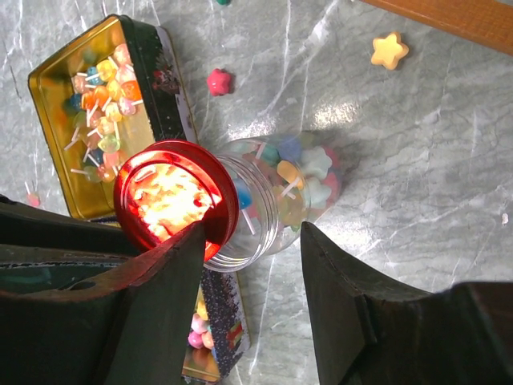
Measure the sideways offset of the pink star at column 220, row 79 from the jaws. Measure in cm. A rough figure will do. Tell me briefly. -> Close to 3 cm to the left.
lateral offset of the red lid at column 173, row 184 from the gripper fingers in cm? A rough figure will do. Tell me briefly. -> 4 cm to the left, roughly.
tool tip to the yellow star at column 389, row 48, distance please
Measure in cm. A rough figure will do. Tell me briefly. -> Approximately 16 cm.
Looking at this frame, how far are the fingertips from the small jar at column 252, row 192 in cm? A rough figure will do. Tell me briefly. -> It measures 2 cm.
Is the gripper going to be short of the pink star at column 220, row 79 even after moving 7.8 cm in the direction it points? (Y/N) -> Y
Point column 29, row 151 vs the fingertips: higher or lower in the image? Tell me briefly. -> In the image, point column 29, row 151 appears higher than the fingertips.
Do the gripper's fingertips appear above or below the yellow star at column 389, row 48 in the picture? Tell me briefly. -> The gripper's fingertips appear below the yellow star at column 389, row 48 in the picture.
